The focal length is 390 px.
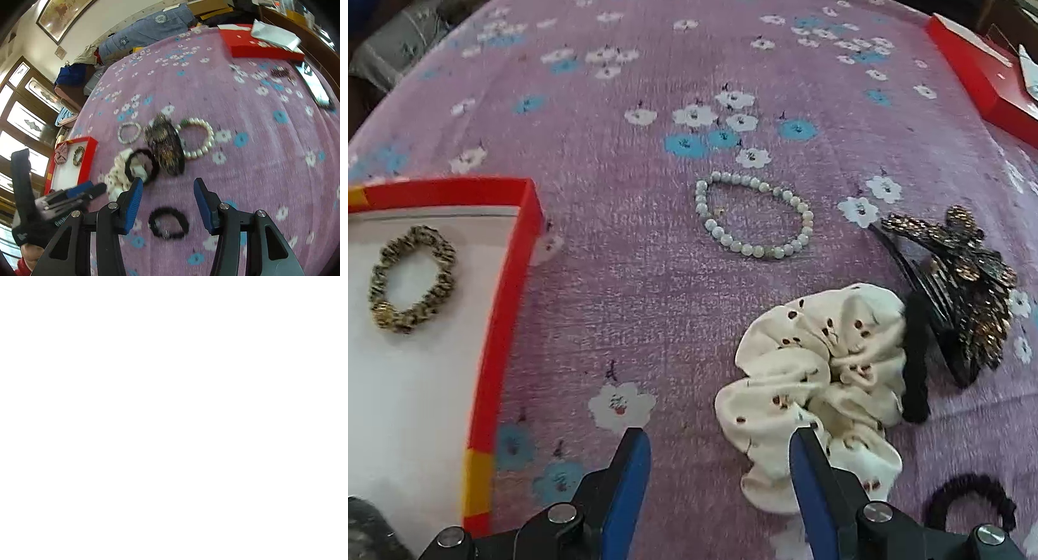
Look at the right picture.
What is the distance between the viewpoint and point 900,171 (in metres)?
0.235

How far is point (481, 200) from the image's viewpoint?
18.4cm

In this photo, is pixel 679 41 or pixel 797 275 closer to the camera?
pixel 797 275

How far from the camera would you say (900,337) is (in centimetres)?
13.5

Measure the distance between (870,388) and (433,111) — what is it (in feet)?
1.173

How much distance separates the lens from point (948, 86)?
318 millimetres

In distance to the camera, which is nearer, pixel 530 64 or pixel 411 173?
pixel 411 173

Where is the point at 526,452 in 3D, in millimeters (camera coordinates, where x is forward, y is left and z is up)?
(141, 71, -69)

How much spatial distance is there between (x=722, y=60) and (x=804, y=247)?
0.190 metres

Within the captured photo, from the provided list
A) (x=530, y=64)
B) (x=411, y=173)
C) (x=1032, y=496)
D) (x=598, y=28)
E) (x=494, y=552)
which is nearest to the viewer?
(x=494, y=552)

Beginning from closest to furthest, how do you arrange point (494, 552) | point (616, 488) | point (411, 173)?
1. point (494, 552)
2. point (616, 488)
3. point (411, 173)

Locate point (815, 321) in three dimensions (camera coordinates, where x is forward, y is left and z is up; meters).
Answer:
(0.148, -0.048, -0.016)

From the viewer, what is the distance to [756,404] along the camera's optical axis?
13.3 cm

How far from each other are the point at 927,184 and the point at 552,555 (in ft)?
0.938

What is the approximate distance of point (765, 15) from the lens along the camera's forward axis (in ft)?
1.129

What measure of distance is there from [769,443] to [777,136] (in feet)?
0.625

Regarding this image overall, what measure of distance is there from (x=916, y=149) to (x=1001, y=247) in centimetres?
9.6

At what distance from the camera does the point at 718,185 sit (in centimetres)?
21.3

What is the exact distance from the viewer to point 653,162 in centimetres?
21.9

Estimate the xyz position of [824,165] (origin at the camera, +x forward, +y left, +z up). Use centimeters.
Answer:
(22.9, -8.0, 7.4)

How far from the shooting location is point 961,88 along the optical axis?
32.4 cm

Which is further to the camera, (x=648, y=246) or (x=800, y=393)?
(x=648, y=246)

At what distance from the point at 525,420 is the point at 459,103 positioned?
26.1 centimetres
